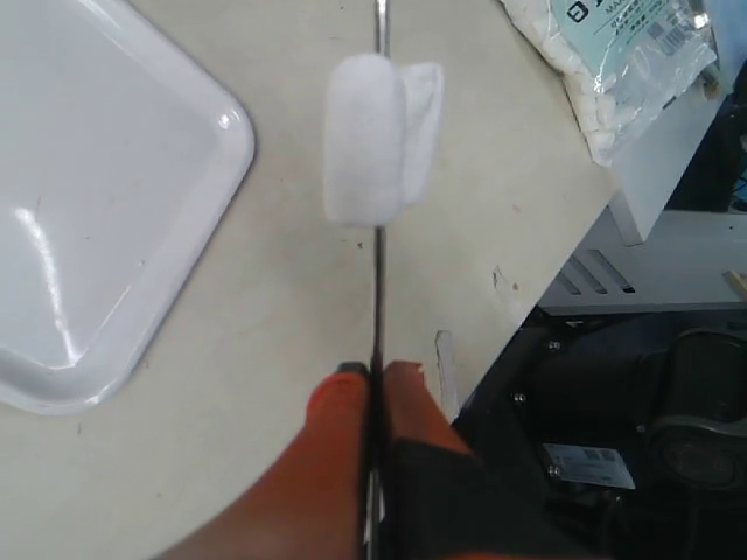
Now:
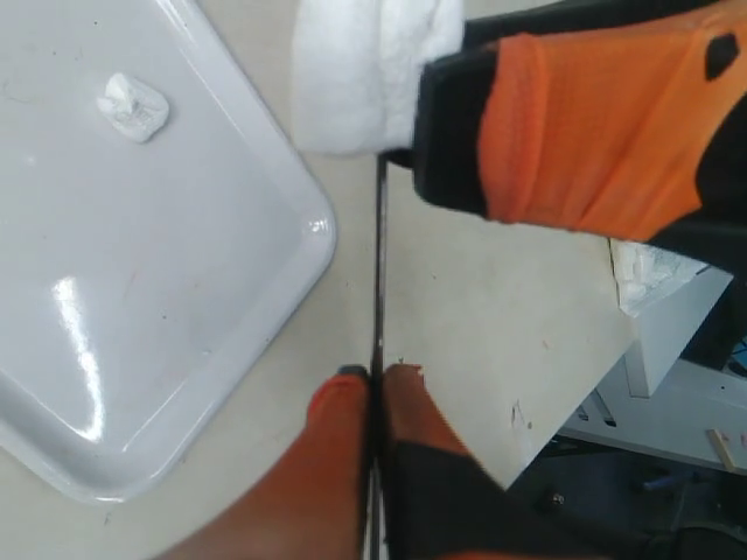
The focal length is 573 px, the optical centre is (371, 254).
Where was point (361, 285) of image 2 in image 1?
[296, 177]
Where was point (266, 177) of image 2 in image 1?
[161, 83]
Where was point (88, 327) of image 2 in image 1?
[3, 254]
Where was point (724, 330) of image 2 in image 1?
[720, 170]
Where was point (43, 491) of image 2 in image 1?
[1, 411]
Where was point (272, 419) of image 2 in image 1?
[230, 316]
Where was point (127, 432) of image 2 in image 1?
[75, 346]
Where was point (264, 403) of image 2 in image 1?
[217, 302]
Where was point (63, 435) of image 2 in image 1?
[7, 358]
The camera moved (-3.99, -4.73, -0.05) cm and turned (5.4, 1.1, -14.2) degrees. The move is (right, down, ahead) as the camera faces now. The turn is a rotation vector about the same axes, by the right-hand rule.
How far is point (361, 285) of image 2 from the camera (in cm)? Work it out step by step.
Match in image 1: (296, 177)
Lens distortion: small
With the camera's turn undone = (296, 177) rotated by (-5.4, -1.1, 14.2) degrees = (300, 214)
Parallax in y = 214 - 285 = -71 px
Pixels from centre = 214 - 254 = -40 px
Depth = (focal length * move down - pixels from centre * move ahead) / parallax = (573 * (-4.73) - (-40) * (-0.05)) / (-71) = (-2710.29 - 2) / (-71) = -2712.29 / (-71) = 38.2 cm
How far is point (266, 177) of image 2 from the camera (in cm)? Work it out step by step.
Match in image 1: (161, 83)
Lens distortion: small
With the camera's turn undone = (161, 83) rotated by (-5.4, -1.1, 14.2) degrees = (195, 93)
Parallax in y = 93 - 177 = -84 px
Pixels from centre = 93 - 254 = -161 px
Depth = (focal length * move down - pixels from centre * move ahead) / parallax = (573 * (-4.73) - (-161) * (-0.05)) / (-84) = (-2710.29 - 8.05) / (-84) = -2718.34 / (-84) = 32.4 cm
